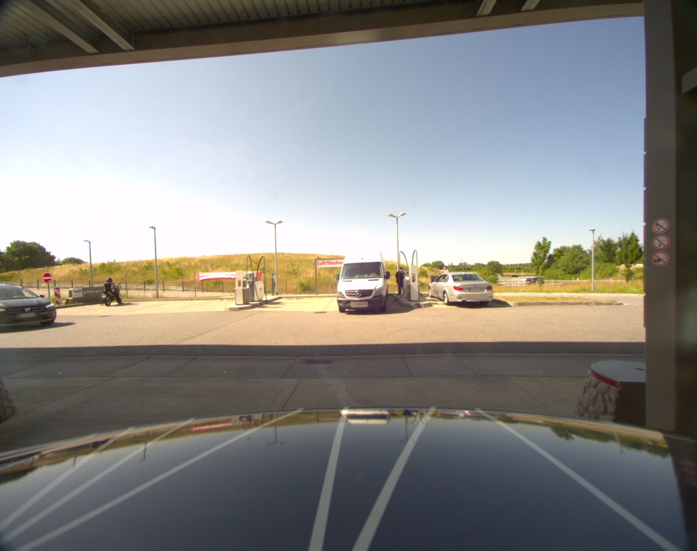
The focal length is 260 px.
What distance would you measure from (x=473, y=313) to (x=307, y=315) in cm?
666

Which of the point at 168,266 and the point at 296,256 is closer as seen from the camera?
the point at 168,266

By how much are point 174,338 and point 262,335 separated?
2.51 m

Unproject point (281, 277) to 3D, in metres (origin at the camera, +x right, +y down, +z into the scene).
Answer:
(-10.40, 0.32, 39.93)

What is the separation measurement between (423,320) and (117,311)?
15787 millimetres

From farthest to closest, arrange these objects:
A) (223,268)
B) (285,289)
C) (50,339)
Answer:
1. (223,268)
2. (285,289)
3. (50,339)

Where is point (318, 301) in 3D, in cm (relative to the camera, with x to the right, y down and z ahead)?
(-176, 152, 1519)

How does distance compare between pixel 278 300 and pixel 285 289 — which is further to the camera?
pixel 285 289

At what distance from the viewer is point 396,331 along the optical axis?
738 cm

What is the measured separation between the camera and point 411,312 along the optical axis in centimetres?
1054

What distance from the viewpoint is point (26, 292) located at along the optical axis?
9904mm

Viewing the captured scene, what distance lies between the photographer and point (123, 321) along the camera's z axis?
10.8 metres

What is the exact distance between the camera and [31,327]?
982cm

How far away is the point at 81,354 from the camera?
5.93m

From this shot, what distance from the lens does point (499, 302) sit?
1181cm

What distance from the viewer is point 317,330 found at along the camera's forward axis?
798 centimetres

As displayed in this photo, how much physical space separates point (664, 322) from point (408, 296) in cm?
1060

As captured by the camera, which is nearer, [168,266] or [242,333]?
[242,333]

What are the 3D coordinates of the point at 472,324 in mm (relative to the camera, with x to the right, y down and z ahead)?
(3855, 1515, 7927)

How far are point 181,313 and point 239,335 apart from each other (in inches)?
268

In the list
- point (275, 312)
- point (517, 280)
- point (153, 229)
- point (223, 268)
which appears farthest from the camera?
point (517, 280)

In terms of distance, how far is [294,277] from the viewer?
4072cm

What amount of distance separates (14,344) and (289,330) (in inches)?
302
